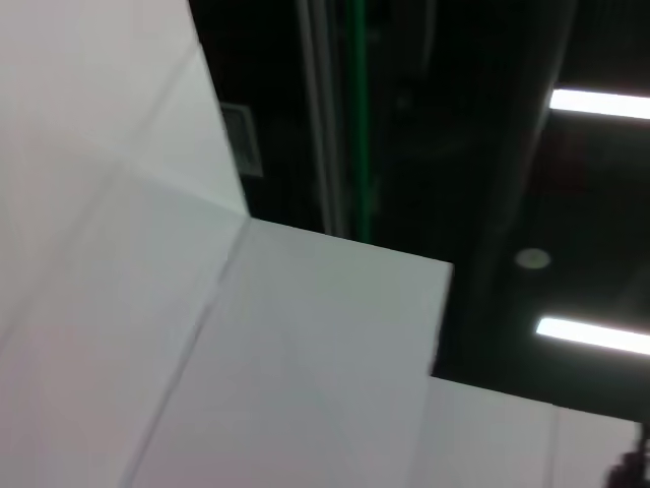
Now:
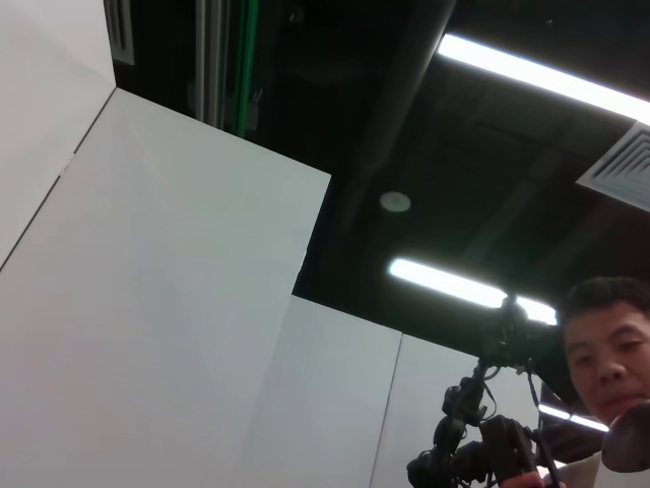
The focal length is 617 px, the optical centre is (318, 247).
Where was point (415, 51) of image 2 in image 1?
[527, 112]
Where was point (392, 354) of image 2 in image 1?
[546, 430]
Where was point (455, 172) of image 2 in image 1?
[592, 221]
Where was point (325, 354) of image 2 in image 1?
[476, 437]
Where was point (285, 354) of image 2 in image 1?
[435, 440]
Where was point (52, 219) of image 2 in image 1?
[208, 343]
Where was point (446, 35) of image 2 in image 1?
[556, 91]
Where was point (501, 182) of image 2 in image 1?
[646, 224]
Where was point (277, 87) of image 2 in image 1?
[394, 168]
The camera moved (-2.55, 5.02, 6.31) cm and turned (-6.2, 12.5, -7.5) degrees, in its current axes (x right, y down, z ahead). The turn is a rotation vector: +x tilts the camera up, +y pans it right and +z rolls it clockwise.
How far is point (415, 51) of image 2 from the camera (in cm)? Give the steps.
Match in image 1: (527, 112)
Lens distortion: small
With the camera's turn undone = (527, 112) rotated by (6.2, -12.5, 7.5) degrees = (408, 68)
Shift in y = 68 - 51 = 17 px
Pixels from centre = 68 - 247 = -179 px
Depth = (focal length * move down - pixels from centre * move ahead) / shift = (617 * 5.02 - (-179) * 6.31) / 17 = (3097.34 - (-1129.49)) / 17 = 4226.83 / 17 = 248.6 cm
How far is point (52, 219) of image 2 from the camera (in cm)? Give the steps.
Match in image 1: (208, 343)
Lens distortion: small
With the camera's turn undone = (208, 343) rotated by (6.2, -12.5, 7.5) degrees = (55, 254)
Shift in y = 254 - 219 = 35 px
Pixels from centre = 254 - 247 = 7 px
Depth = (focal length * move down - pixels from centre * move ahead) / shift = (617 * 5.02 - 7 * 6.31) / 35 = (3097.34 - 44.17) / 35 = 3053.17 / 35 = 87.2 cm
